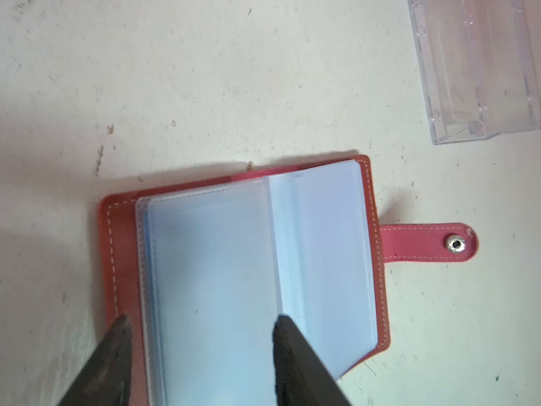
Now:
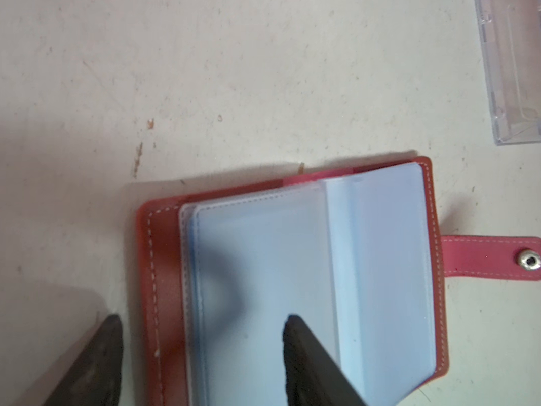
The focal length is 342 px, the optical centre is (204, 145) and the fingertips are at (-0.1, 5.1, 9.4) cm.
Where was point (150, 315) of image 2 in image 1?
[111, 294]
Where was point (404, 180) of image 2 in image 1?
[344, 176]
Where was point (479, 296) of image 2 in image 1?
[421, 280]
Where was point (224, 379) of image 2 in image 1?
[177, 346]
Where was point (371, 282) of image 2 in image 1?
[313, 266]
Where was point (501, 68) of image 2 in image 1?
[436, 76]
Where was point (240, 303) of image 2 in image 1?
[190, 282]
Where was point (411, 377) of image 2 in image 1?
[354, 351]
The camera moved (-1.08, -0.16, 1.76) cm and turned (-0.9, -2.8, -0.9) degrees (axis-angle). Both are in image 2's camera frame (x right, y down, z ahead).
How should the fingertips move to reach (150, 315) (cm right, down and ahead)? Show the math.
Same point in image 1: (111, 294)
Lens distortion: small
With the camera's turn undone = (111, 294) rotated by (0.9, 2.8, 0.9) degrees = (127, 285)
Parallax in y = 285 - 315 = -30 px
Pixels from centre = 285 - 145 = 140 px
Depth = (focal length * move down - pixels from centre * move ahead) / parallax = (342 * (-0.16) - 140 * 1.76) / (-30) = (-54.72 - 246.4) / (-30) = -301.12 / (-30) = 10.0 cm
Right of the camera ≈ -1.6 cm
Down from the camera ≈ 4.7 cm
From the fingertips = (right, down, depth) - fingertips = (-1.6, 4.7, 10.0) - (-0.1, 5.1, 9.4) = (-1.5, -0.4, 0.6) cm
If I closed now, would that point be between the fingertips? maybe
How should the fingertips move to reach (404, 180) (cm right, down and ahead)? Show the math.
Same point in image 1: (344, 176)
Lens distortion: small
With the camera's turn undone = (344, 176) rotated by (0.9, 2.8, 0.9) degrees = (363, 174)
Parallax in x = 363 - 404 = -41 px
Pixels from centre = 363 - 204 = 159 px
Depth = (focal length * move right - pixels from centre * move ahead) / parallax = (342 * (-1.08) - 159 * 1.76) / (-41) = (-369.36 - 279.84) / (-41) = -649.2 / (-41) = 15.8 cm
Right of the camera = (x - centre x) * depth / focal length = (404 - 204) * 15.8 / 342 = 9.2 cm
Down from the camera = (y - centre y) * depth / focal length = (180 - 145) * 15.8 / 342 = 1.6 cm
From the fingertips = (right, down, depth) - fingertips = (9.2, 1.6, 15.8) - (-0.1, 5.1, 9.4) = (9.3, -3.5, 6.4) cm
If I closed now, would that point be between the fingertips? no
